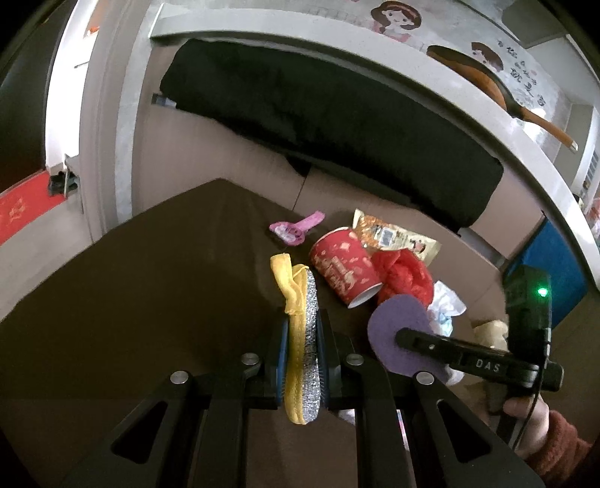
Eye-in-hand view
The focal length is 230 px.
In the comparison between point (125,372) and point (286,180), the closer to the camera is point (125,372).
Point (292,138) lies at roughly 330 millimetres from the camera.
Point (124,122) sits 385 millimetres from the camera.
